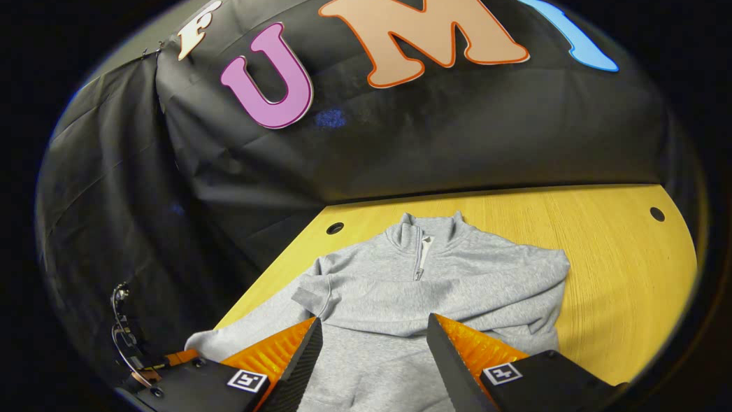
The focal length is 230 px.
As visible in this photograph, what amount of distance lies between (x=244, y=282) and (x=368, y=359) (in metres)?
0.855

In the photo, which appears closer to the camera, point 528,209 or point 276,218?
point 528,209

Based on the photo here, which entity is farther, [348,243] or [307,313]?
[348,243]

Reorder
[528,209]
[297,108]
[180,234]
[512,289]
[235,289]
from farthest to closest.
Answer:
[235,289], [180,234], [297,108], [528,209], [512,289]

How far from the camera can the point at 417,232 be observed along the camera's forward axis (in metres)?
0.469

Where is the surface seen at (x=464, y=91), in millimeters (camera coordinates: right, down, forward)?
(205, -281, 389)

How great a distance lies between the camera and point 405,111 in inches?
18.39

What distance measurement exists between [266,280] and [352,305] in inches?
11.56

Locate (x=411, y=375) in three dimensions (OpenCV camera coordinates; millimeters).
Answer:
(54, 228, 191)

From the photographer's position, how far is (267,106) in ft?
1.694

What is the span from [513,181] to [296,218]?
2.196 feet

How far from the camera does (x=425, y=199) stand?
1.923ft

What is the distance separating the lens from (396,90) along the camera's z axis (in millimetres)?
440

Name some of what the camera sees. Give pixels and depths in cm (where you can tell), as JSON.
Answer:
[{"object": "sweatshirt", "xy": [411, 291], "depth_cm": 29.3}, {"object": "table", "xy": [621, 269]}]

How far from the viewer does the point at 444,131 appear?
0.466 metres

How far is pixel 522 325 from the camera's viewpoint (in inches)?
7.09

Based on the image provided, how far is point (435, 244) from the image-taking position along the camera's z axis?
41.5 centimetres
